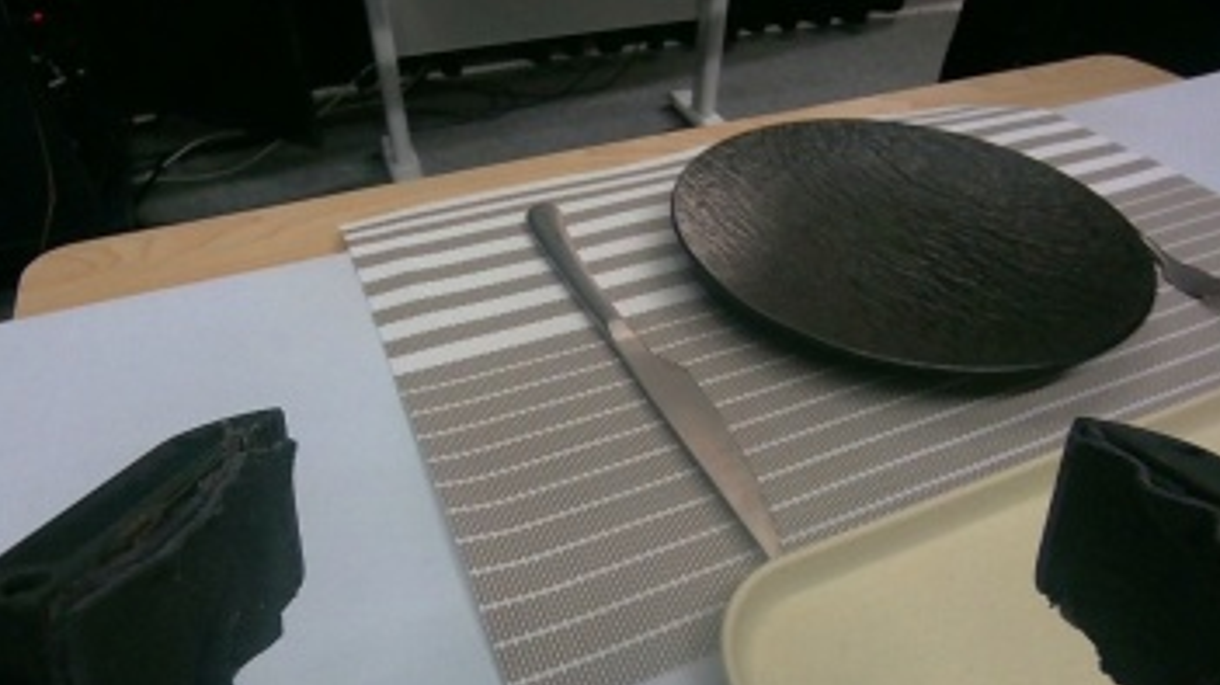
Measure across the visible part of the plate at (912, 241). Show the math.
Real size ~ 20.3 cm
Edges: (674, 204), (1156, 291)
Size in pixels = sqrt((1156 - 674)**2 + (291 - 204)**2) = 490 px
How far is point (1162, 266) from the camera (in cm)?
35.6
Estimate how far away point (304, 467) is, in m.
0.262
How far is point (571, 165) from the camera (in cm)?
46.1
